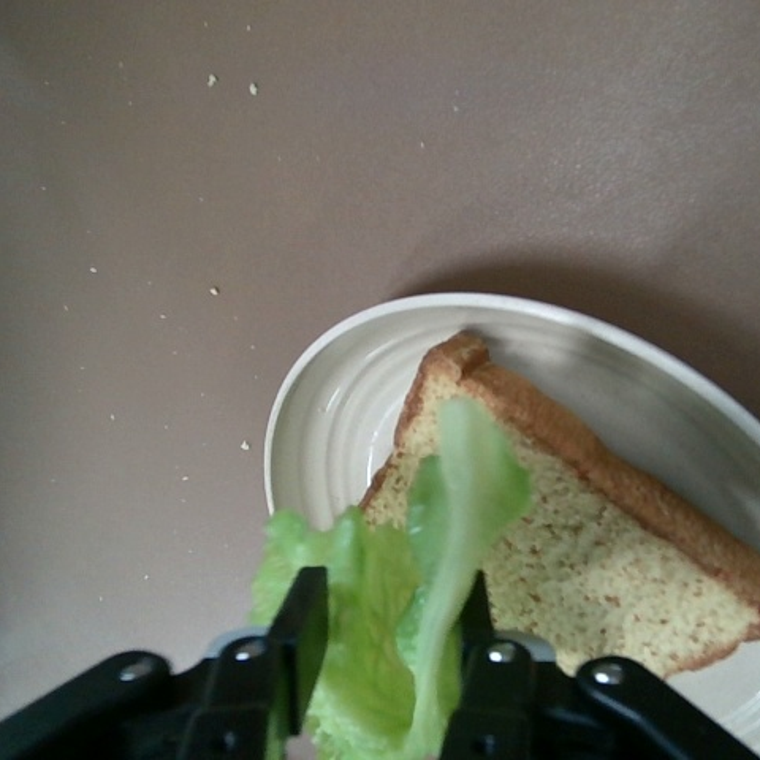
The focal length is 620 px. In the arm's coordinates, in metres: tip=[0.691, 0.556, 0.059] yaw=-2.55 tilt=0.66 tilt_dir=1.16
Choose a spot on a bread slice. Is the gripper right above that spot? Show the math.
Bread slice: at (619, 547)
Where the gripper would land: (392, 605)
Offset right in the picture ~ 0.048 m
Offset up in the picture ~ 0.014 m
Picture right, in the arm's axes = (cos(yaw), sin(yaw)) = (cos(-2.55), sin(-2.55)) = (-0.830, -0.558)
Picture up, in the arm's axes = (-sin(yaw), cos(yaw)) = (0.558, -0.830)
Move = offset right * picture right + offset up * picture up = 0.048 * (-0.830, -0.558) + 0.014 * (0.558, -0.830) = (-0.032, -0.038) m
New position = tip + move = (0.691, 0.556) + (-0.032, -0.038) = (0.659, 0.518) m
Distance to move = sqrt((-0.032)**2 + (-0.038)**2) = 0.050 m
Lined up (within 0.02 m)? 0.050 >= 0.02, so no
